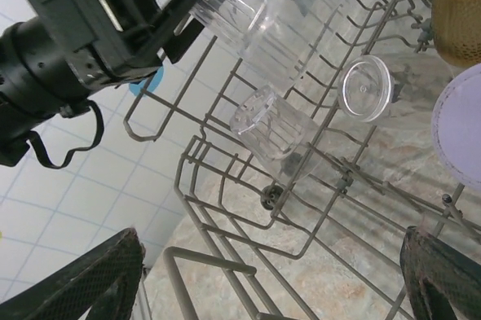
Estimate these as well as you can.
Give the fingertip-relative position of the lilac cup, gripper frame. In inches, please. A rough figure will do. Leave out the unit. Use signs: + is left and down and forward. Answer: -4, +0, +2
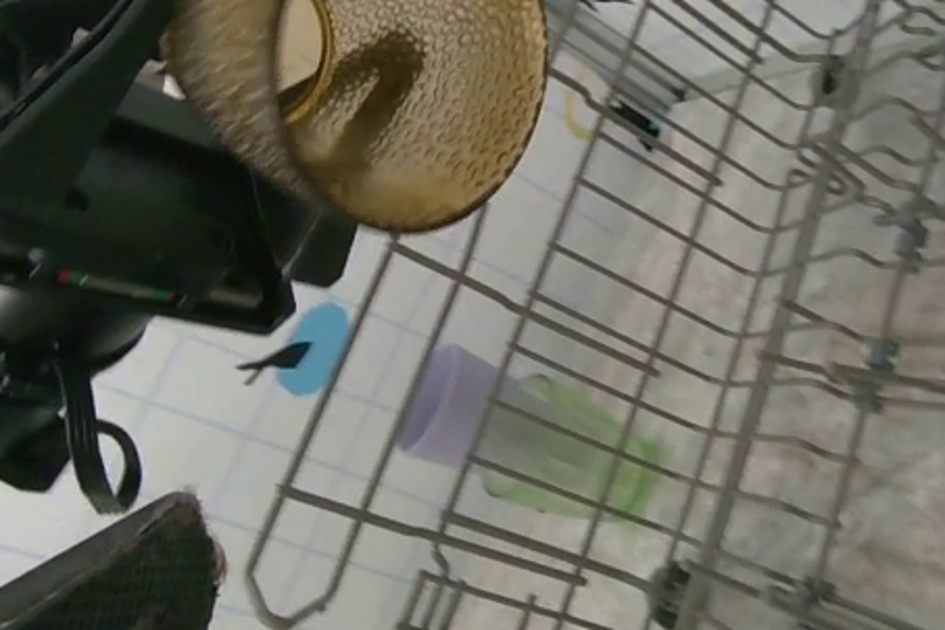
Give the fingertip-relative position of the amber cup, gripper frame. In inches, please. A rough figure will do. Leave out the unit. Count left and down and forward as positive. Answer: +2, -1, +6
